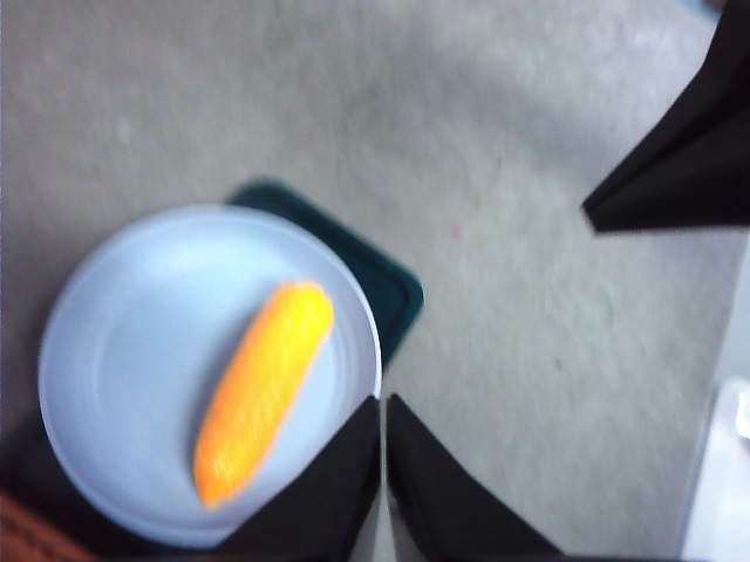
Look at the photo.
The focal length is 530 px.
The width of the corn is 45 mm.
Measured end to end, the corn is approximately 154 mm.
Judging by eye, the plate is 345 mm from the camera.
distance from the plate seen at (128, 351) to the corn seen at (260, 391) is roughly 95 mm
